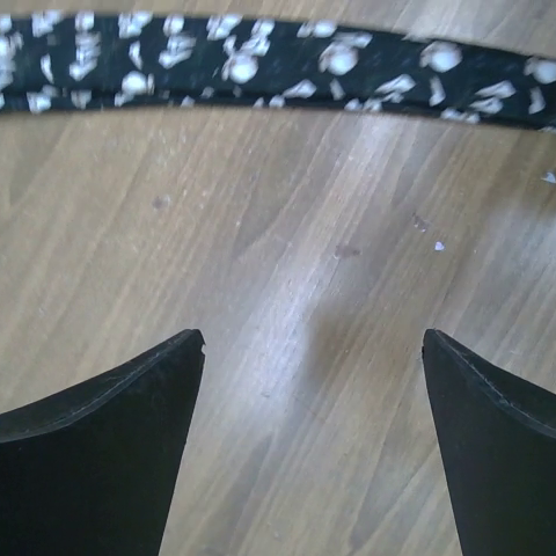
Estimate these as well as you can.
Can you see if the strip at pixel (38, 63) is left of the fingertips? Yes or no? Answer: yes
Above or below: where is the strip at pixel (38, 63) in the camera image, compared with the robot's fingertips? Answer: above
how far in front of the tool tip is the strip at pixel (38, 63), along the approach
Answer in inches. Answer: around 7.8 in
